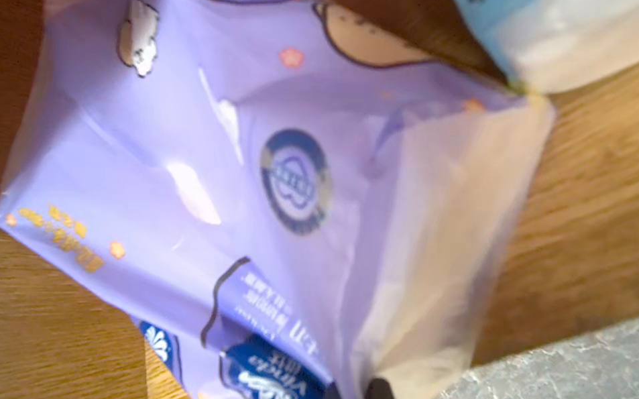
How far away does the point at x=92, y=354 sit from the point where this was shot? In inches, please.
About 8.1 in from the camera.

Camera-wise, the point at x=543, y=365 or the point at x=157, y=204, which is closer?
The point at x=157, y=204.

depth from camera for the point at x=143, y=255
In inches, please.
Around 5.1 in.

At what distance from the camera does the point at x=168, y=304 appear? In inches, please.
It's about 5.0 in away.

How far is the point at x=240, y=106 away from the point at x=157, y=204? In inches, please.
Around 1.5 in.

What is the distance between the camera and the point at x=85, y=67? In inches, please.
About 4.9 in from the camera.

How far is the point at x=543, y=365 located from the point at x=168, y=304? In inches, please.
About 8.6 in apart.

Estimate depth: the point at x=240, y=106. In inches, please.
4.0 in or so.

